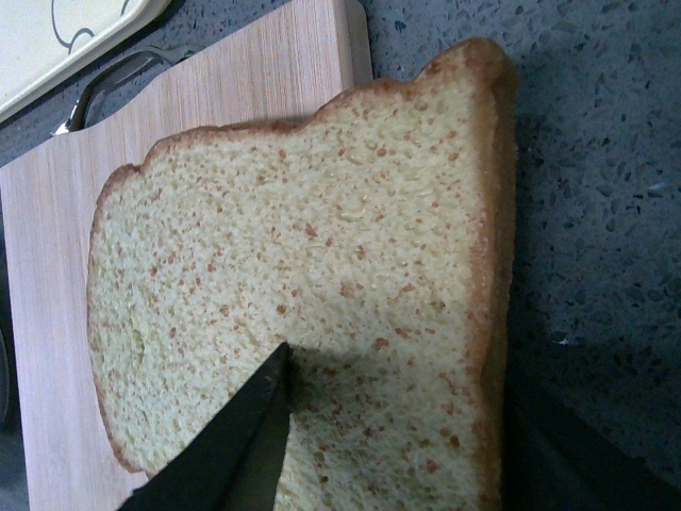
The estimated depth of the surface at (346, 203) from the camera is 8.6 cm.
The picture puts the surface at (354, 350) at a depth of 8.7 cm.
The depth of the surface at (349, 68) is 11.0 cm.
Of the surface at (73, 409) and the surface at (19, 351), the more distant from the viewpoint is the surface at (19, 351).
